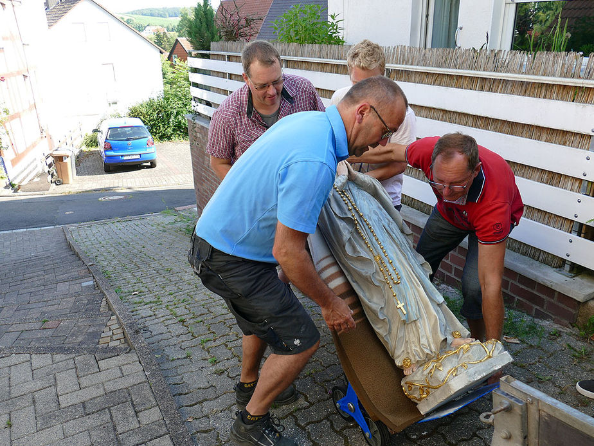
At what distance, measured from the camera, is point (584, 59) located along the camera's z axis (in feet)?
11.3

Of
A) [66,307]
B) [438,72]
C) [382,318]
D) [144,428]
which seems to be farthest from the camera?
[66,307]

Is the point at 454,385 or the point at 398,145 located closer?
the point at 454,385

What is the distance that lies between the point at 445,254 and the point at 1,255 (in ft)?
30.0

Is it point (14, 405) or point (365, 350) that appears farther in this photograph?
point (14, 405)

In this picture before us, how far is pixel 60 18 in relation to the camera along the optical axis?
34.4m

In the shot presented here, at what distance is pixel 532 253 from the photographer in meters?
4.04

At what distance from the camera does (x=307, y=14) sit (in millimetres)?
6719

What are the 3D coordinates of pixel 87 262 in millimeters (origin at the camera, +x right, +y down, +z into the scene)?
(-3333, 623, 7719)

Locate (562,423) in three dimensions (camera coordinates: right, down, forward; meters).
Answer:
(0.75, 0.57, 1.38)

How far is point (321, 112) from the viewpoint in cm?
234

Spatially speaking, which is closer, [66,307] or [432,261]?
[432,261]

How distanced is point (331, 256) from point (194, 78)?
8.05 metres

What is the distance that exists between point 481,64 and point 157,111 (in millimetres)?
31549

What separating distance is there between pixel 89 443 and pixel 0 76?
22404 millimetres

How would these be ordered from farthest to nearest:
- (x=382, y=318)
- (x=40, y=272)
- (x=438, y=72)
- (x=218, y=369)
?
(x=40, y=272) → (x=438, y=72) → (x=218, y=369) → (x=382, y=318)

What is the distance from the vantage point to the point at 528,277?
3.91 metres

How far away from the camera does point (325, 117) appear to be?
2314 millimetres

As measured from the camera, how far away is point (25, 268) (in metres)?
8.13

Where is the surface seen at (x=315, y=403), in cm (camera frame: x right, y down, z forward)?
(12, 120, 323)

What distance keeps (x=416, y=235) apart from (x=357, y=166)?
1.55m

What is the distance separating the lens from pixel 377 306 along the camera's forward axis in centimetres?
261

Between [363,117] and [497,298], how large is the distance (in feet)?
4.56
